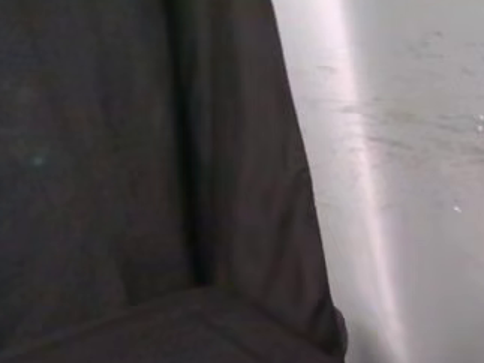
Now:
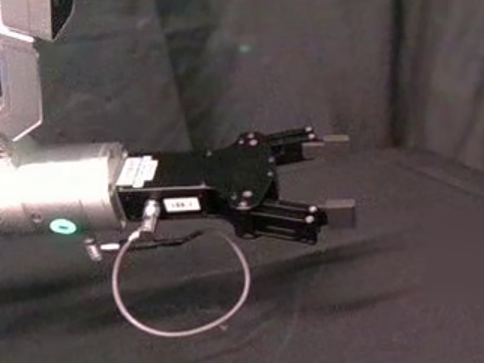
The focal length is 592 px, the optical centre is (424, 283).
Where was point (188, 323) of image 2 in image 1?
out of view
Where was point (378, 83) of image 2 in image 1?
[170, 225]
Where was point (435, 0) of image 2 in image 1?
[227, 134]
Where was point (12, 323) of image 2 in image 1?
out of view
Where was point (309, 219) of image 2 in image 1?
out of view
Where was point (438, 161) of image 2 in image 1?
[239, 308]
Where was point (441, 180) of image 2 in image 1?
[236, 341]
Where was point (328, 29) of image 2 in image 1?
[104, 178]
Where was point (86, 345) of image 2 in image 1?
out of view
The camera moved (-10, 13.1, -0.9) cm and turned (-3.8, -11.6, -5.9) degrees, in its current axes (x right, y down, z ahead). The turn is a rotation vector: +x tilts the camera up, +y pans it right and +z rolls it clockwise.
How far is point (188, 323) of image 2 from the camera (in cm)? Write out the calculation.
Match in image 1: out of view, so can't triangulate
Estimated depth ~ 45.1 cm
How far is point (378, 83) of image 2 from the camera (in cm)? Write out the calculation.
Match in image 1: (170, 225)
Lens distortion: small
Corrected for the turn = (170, 225) rotated by (3.8, 11.6, 5.9) degrees = (309, 171)
Shift in y = 171 - 83 = 88 px
Pixels from centre = 171 - 283 = -112 px
Depth = (focal length * move down - pixels from centre * move ahead) / shift = (592 * 13.1 - (-112) * (-0.9)) / 88 = (7755.2 - 100.8) / 88 = 7654.4 / 88 = 87.0 cm
